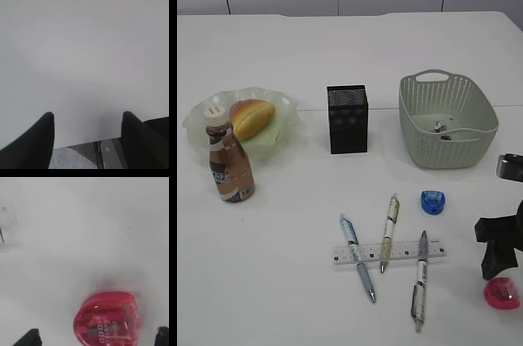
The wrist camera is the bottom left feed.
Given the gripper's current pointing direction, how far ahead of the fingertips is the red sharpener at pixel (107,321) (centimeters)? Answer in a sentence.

Ignoring sideways offset, the red sharpener at pixel (107,321) is ahead of the fingertips along the gripper's pointing direction by 2 cm.

